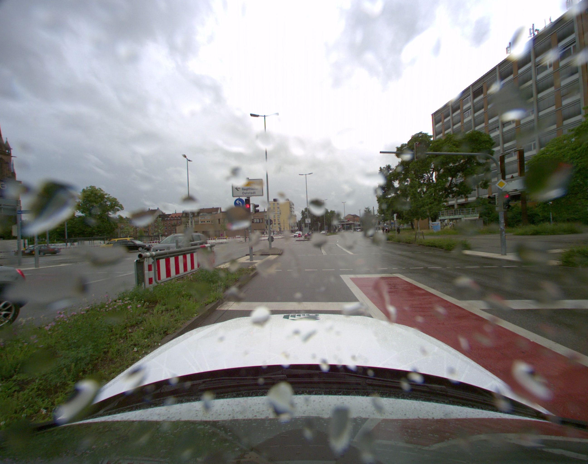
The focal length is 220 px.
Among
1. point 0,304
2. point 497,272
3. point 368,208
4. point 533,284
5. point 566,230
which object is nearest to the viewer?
point 0,304

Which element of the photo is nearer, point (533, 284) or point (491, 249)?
point (533, 284)

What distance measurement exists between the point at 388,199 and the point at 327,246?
97.4 feet

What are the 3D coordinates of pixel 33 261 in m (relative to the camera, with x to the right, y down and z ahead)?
(-5.12, 0.59, 4.26)

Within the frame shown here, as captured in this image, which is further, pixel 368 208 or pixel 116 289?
pixel 368 208

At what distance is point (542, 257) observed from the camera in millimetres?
9758

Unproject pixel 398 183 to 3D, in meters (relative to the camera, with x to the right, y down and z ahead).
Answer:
(20.07, -9.33, 44.00)

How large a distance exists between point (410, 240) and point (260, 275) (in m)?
18.4

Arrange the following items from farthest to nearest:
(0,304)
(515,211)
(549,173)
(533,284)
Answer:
(515,211) → (549,173) → (533,284) → (0,304)

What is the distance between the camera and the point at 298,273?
8232mm

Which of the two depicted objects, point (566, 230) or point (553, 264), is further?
point (566, 230)

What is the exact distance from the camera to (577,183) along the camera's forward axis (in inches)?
496

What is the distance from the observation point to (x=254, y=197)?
12495mm

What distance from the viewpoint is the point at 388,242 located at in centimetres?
2578

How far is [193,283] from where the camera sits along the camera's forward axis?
5.84 meters

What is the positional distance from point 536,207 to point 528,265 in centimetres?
821

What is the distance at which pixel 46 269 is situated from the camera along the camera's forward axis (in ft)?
14.3

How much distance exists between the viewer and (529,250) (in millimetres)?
11698

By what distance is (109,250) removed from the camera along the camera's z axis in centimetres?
3130

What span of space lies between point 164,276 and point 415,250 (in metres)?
16.1

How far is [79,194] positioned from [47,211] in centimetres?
947

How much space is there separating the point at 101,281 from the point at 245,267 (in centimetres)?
492

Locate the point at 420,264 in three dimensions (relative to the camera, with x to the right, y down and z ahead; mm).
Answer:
(5220, 1445, 9377)
